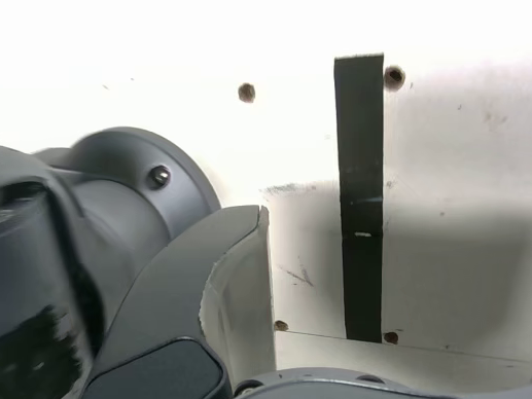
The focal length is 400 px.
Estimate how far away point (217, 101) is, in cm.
19.0
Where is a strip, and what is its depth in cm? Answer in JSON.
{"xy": [359, 196], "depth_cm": 19.1}
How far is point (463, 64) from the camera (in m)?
0.153
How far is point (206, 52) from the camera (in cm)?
18.1
